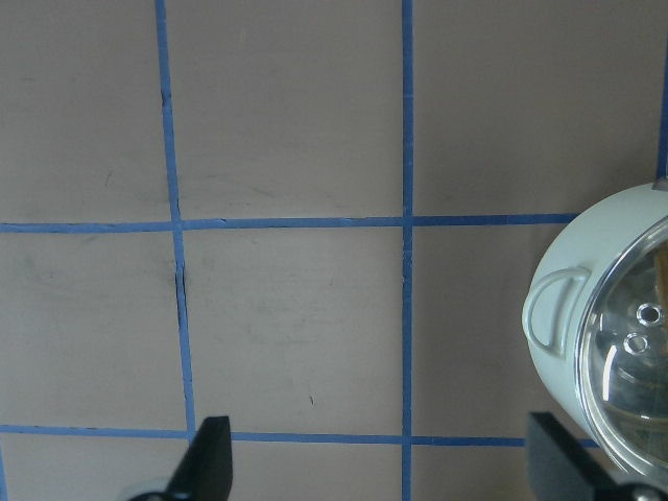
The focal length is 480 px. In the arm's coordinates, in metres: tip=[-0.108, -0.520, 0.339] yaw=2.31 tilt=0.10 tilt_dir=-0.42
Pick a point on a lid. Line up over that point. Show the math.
Lid: at (622, 352)
Spot straight below the gripper: (379, 260)
Offset right in the image ≈ 0.221 m
Offset up in the image ≈ -0.075 m
Image right, in the arm's axes = (cos(yaw), sin(yaw)) = (cos(2.31), sin(2.31)) = (-0.674, 0.739)
Image up, in the arm's axes = (-sin(yaw), cos(yaw)) = (-0.739, -0.674)
Move = offset right · image right + offset up · image up = 0.221 · (-0.674, 0.739) + (-0.075) · (-0.739, -0.674) = (-0.094, 0.214) m
Goal = tip + move = (-0.108, -0.520) + (-0.094, 0.214) = (-0.202, -0.306) m
Length of the move = √((-0.094)² + 0.214²) = 0.234 m
Already lined up (within 0.02 m)? 0.234 ≥ 0.02, so no
